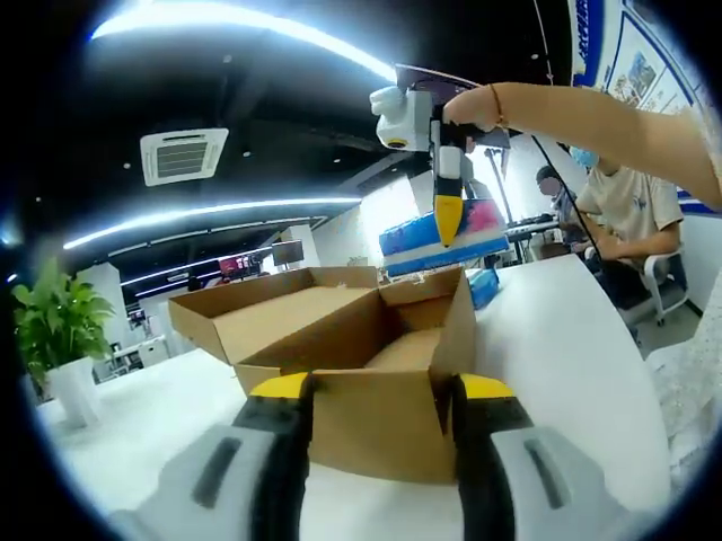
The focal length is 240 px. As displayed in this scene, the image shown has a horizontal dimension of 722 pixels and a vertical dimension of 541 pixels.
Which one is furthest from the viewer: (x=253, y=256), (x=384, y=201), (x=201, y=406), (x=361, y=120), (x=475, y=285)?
(x=384, y=201)

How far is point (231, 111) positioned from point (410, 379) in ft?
8.793

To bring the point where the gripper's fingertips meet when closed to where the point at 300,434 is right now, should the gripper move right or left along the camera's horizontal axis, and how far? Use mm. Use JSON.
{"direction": "left", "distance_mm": 25}

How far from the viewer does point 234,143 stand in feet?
6.945

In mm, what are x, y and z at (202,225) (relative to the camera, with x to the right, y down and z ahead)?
(-3616, -992, 3847)

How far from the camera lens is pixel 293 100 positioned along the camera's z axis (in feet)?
6.228

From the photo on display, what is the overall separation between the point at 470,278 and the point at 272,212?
525.8 centimetres

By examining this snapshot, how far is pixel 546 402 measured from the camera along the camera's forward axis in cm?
12.7

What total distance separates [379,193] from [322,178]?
157.3 centimetres

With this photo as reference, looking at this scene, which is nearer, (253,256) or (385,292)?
(385,292)

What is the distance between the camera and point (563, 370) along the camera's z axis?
0.152 m

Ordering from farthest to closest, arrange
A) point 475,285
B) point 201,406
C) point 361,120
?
point 361,120 > point 475,285 > point 201,406

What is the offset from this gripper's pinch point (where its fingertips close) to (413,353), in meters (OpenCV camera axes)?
(0.049, 0.054, 0.175)

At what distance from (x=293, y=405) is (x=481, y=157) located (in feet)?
15.819

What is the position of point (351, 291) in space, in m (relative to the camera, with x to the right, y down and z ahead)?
(-0.044, 0.029, 0.391)

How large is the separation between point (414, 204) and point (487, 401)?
511.3cm

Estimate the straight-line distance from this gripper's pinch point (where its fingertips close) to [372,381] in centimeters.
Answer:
3.1

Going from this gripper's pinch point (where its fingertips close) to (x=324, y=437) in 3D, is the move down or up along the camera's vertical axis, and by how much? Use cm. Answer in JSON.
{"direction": "down", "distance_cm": 5.3}

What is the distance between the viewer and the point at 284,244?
11.666ft

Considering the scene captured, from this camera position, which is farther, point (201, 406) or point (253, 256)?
point (253, 256)

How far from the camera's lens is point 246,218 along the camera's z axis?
454.6 centimetres

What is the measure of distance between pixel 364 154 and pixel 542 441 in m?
4.347

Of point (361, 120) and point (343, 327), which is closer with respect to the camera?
point (343, 327)

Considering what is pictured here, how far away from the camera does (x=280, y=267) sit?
3752 millimetres

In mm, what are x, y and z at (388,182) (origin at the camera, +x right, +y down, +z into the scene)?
(243, -2086, 5108)

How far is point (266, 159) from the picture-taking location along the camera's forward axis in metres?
2.794

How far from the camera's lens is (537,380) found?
0.159 metres
